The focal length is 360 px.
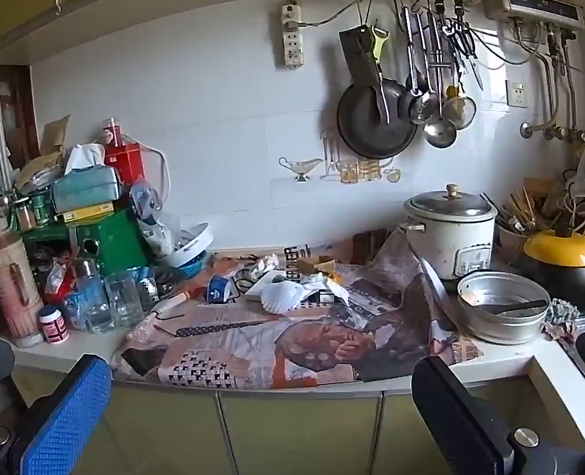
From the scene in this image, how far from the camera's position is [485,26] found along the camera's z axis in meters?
0.86

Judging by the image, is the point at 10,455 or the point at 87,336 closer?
the point at 10,455

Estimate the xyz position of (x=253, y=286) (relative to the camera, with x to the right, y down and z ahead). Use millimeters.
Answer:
(-103, 130, 944)

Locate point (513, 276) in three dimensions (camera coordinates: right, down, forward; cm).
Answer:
(54.4, 8.6, 75.4)

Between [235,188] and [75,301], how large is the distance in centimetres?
58.2

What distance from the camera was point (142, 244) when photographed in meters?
1.03

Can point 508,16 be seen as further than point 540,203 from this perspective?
No

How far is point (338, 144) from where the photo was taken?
103.4 cm

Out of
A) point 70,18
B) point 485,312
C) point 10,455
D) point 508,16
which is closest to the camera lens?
point 10,455

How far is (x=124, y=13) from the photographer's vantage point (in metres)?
0.81

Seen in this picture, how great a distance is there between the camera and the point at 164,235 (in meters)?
0.97

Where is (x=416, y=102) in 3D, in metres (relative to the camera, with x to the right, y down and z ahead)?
(0.344, -0.370, 0.897)

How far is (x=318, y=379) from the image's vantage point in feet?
1.98

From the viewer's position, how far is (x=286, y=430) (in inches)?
27.17

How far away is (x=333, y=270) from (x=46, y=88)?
3.935 ft

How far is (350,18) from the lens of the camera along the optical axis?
0.90m

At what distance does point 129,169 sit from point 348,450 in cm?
98.7

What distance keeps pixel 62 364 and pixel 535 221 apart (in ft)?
4.25

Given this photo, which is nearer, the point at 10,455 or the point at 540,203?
the point at 10,455

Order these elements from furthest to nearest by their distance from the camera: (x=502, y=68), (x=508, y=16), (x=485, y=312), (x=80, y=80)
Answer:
(x=80, y=80) > (x=502, y=68) > (x=508, y=16) > (x=485, y=312)

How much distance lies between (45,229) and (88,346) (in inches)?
15.66

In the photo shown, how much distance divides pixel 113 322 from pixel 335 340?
1.741ft

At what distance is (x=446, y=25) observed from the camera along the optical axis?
2.677ft
